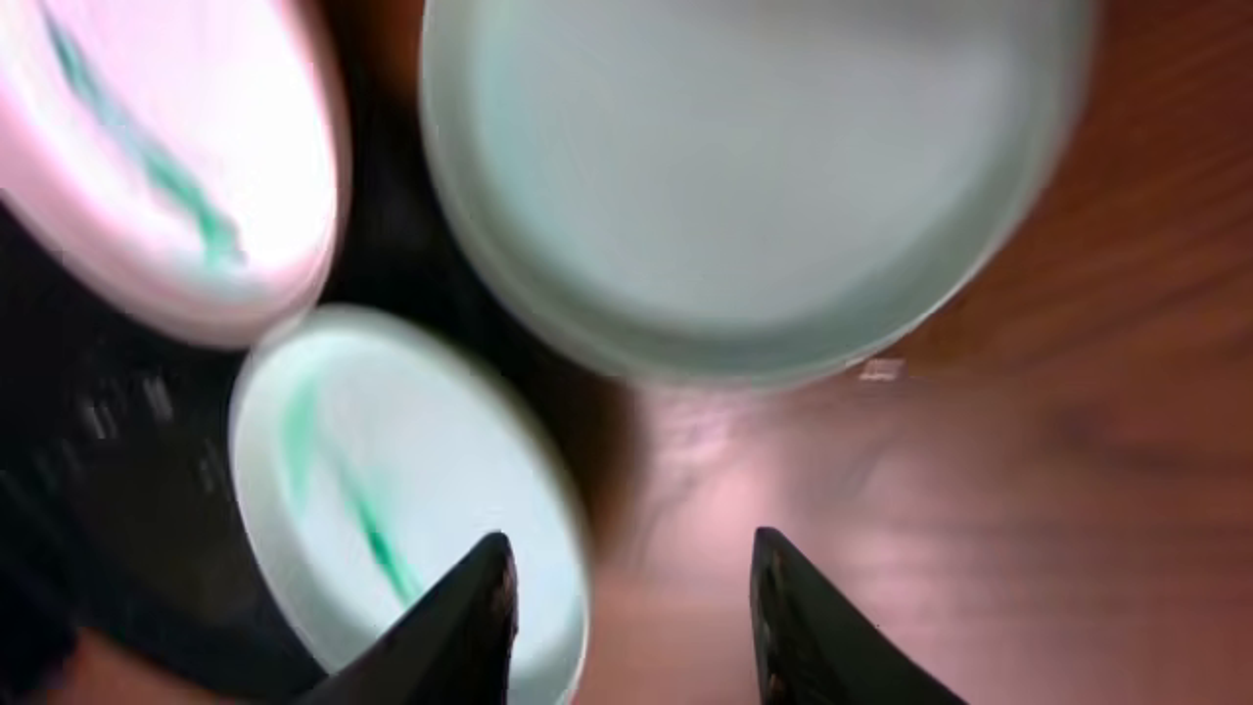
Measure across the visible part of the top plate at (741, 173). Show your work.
Real span ≈ 19.1 cm
Edges: (439, 190), (1036, 190)
Span in pixels = 1036 − 439 = 597 px
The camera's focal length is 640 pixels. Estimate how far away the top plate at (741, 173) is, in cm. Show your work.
Depth = focal length × real span / span in pixels = 640 × 19.1 / 597 = 20.5 cm
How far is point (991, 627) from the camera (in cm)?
23.7
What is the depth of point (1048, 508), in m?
0.216
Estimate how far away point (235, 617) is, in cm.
35.4
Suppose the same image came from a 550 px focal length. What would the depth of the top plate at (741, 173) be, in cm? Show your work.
Depth = focal length × real span / span in pixels = 550 × 19.1 / 597 = 17.6 cm
